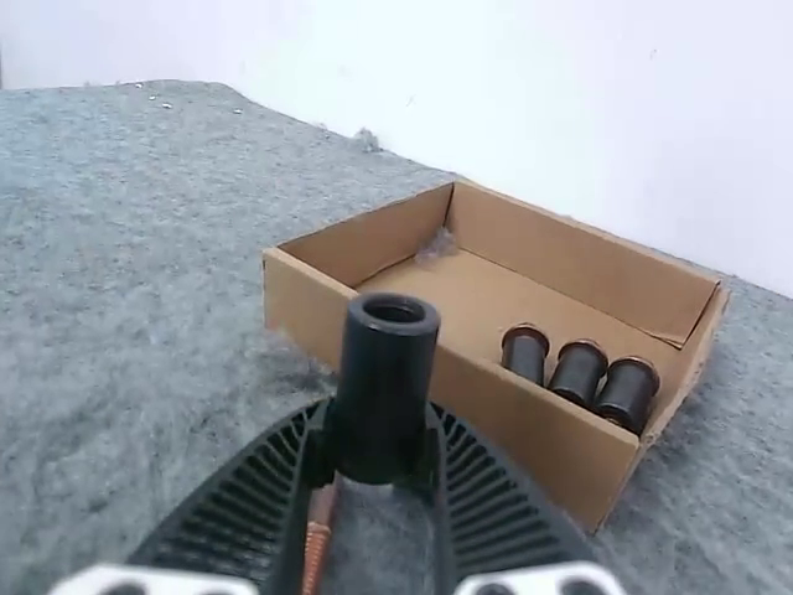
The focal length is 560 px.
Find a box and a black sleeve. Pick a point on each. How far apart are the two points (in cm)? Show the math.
Box: at (522, 422), depth ≈ 17.3 cm
Black sleeve: at (385, 378), depth ≈ 9.9 cm
Difference in the image plane ≈ 4.6 cm
Depth difference = 17.3 - 9.9 = 7.4 cm
Distance = √(difference in the image plane² + depth difference²) = √(4.6² + 7.4²) = 8.7 cm
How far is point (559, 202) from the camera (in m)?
0.443
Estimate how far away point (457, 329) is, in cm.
26.4
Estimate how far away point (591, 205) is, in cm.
42.9
